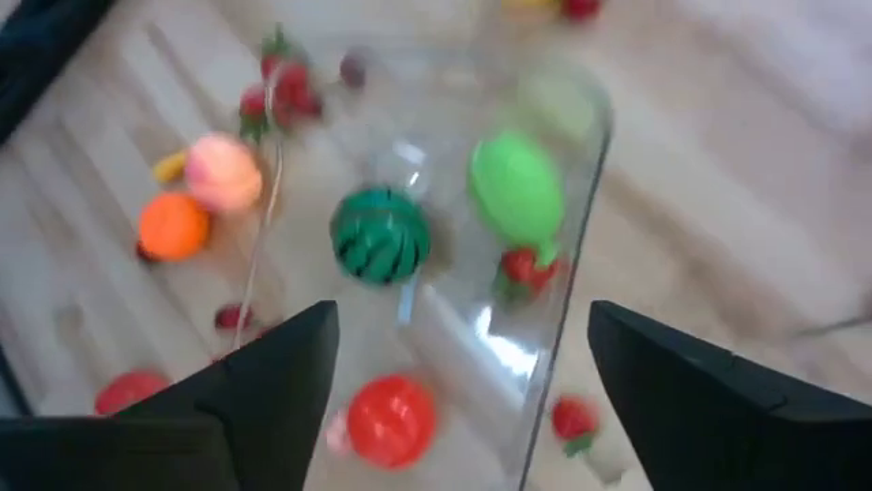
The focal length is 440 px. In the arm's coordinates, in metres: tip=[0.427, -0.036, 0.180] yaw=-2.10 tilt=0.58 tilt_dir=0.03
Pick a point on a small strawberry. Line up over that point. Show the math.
Small strawberry: pixel (525, 266)
Going straight down, the gripper lands at: (546, 306)
Offset right in the picture: about -0.008 m
Offset up in the picture: about 0.022 m
Picture right, in the arm's axes = (cos(yaw), sin(yaw)) = (cos(-2.10), sin(-2.10)) = (-0.505, -0.863)
Picture up, in the arm's axes = (-sin(yaw), cos(yaw)) = (0.863, -0.505)
Move = offset right * picture right + offset up * picture up = -0.008 * (-0.505, -0.863) + 0.022 * (0.863, -0.505) = (0.023, -0.004) m
New position = tip + move = (0.427, -0.036) + (0.023, -0.004) = (0.450, -0.040) m
Distance to move = sqrt(0.023^2 + (-0.004)^2) = 0.023 m
Lined up to begin with (within 0.02 m)? 0.023 >= 0.02, so no
